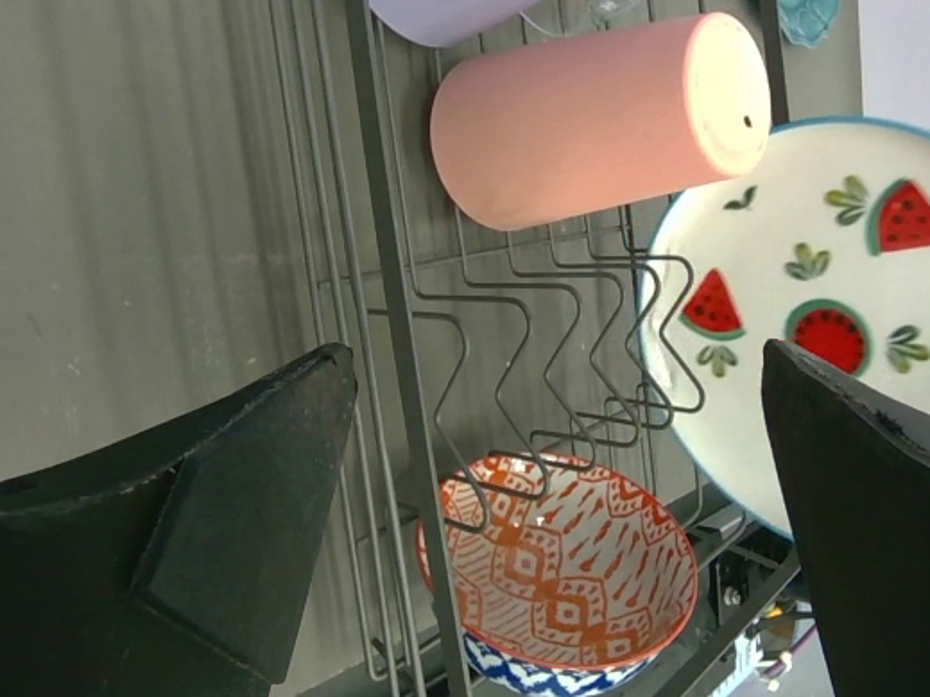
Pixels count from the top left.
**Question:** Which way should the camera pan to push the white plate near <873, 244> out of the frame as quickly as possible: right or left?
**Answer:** left

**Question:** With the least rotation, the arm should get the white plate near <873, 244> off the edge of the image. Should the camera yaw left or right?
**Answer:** left

